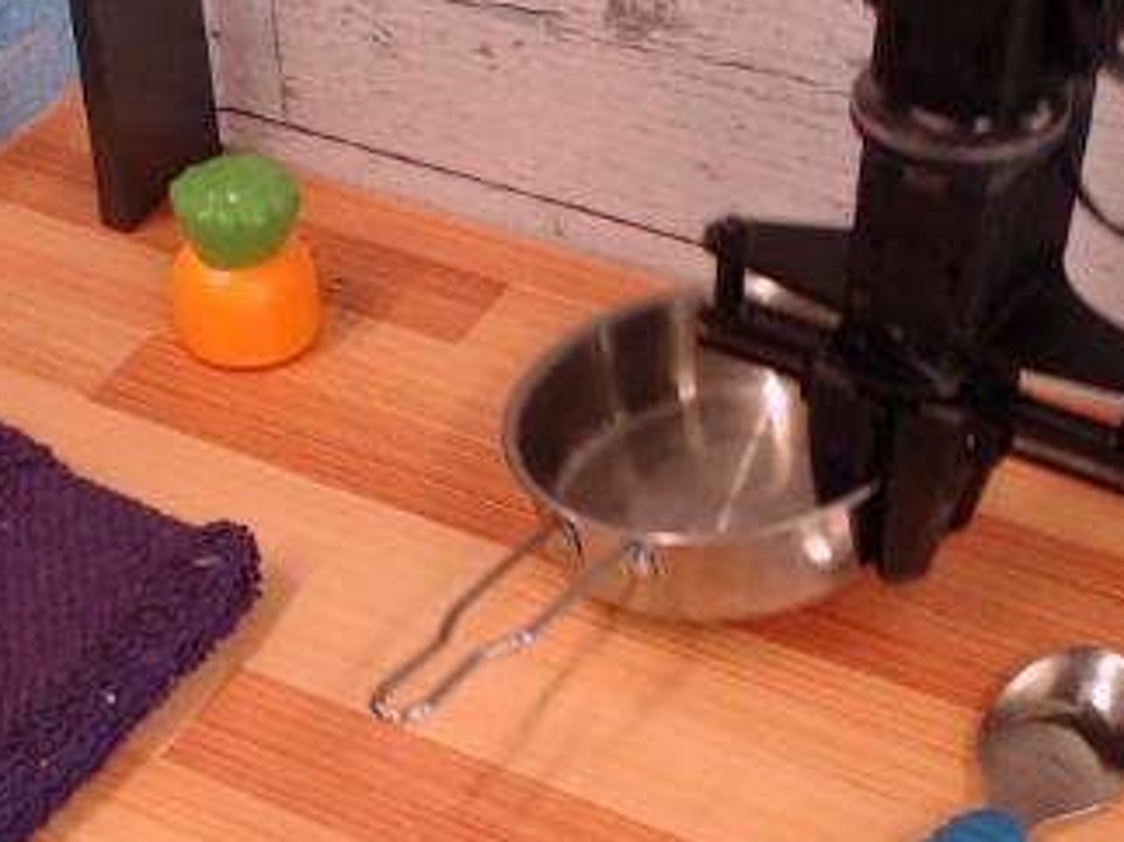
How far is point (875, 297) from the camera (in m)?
0.42
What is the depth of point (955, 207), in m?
0.40
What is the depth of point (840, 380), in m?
0.44
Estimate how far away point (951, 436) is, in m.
0.43
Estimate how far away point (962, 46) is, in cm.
37.9
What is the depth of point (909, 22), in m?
0.38
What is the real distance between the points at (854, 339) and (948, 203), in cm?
4.6
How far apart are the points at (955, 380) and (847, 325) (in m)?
0.03
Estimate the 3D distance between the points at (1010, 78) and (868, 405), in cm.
8.3
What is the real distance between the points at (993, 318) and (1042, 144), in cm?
4.4
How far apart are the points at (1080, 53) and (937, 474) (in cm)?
9.4
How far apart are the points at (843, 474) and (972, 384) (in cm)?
3.6
